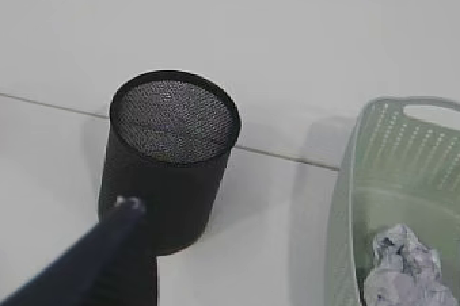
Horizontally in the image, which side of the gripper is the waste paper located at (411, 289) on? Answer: Right
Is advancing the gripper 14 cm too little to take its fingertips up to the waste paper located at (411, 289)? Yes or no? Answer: Yes
